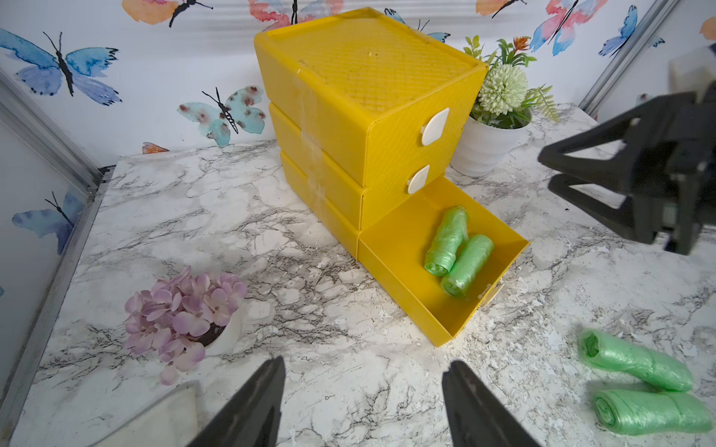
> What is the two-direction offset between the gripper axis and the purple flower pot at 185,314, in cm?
left by 16.0 / down by 8.1
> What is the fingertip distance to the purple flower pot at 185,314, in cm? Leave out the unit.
21.0
